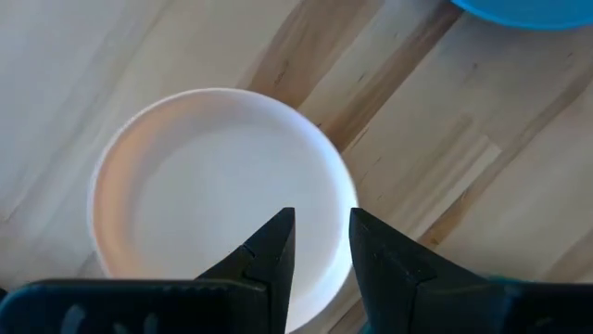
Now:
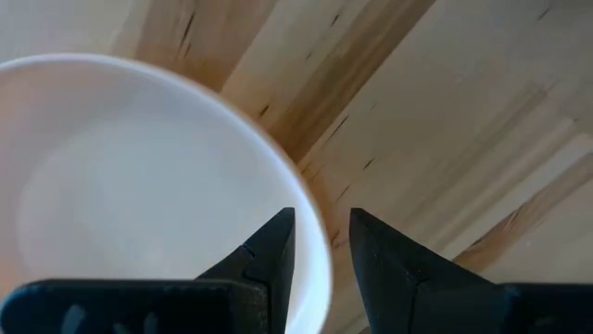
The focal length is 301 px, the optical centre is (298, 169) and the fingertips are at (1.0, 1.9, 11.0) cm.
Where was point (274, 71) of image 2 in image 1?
[328, 102]
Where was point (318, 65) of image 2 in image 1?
[351, 99]
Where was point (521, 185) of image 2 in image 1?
[465, 174]
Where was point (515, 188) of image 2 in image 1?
[463, 176]
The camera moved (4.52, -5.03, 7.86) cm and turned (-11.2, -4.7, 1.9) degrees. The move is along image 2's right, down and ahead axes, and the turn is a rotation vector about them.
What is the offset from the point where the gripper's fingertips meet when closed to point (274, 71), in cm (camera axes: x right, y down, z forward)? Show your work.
Match in image 1: (328, 102)
Lens distortion: small
Corrected for the turn = (328, 102) rotated by (11.2, 4.7, -1.9) degrees = (353, 34)
Parallax in x = 353 - 274 = 79 px
Pixels from centre = 353 - 298 = 55 px
Depth = (focal length * move right - pixels from centre * move ahead) / parallax = (301 * 4.52 - 55 * 7.86) / 79 = (1360.52 - 432.3) / 79 = 928.22 / 79 = 11.7 cm
Right of the camera = (x - centre x) * depth / focal length = (274 - 298) * 11.7 / 301 = -0.9 cm
Down from the camera = (y - centre y) * depth / focal length = (71 - 169) * 11.7 / 301 = -3.8 cm
From the fingertips = (right, down, depth) - fingertips = (-0.9, -3.8, 11.7) - (1.0, 1.9, 11.0) = (-1.9, -5.7, 0.7) cm
If I closed now, would that point be between the fingertips? no
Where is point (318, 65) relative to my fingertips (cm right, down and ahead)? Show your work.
Match in image 1: (351, 99)
Lens distortion: small
Corrected for the turn = (351, 99) rotated by (11.2, 4.7, -1.9) degrees = (378, 29)
Parallax in x = 378 - 318 = 60 px
Pixels from centre = 378 - 298 = 80 px
Depth = (focal length * move right - pixels from centre * move ahead) / parallax = (301 * 4.52 - 80 * 7.86) / 60 = (1360.52 - 628.8) / 60 = 731.72 / 60 = 12.2 cm
Right of the camera = (x - centre x) * depth / focal length = (318 - 298) * 12.2 / 301 = 0.8 cm
Down from the camera = (y - centre y) * depth / focal length = (65 - 169) * 12.2 / 301 = -4.2 cm
From the fingertips = (right, down, depth) - fingertips = (0.8, -4.2, 12.2) - (1.0, 1.9, 11.0) = (-0.2, -6.1, 1.2) cm
If I closed now, would that point be between the fingertips? no
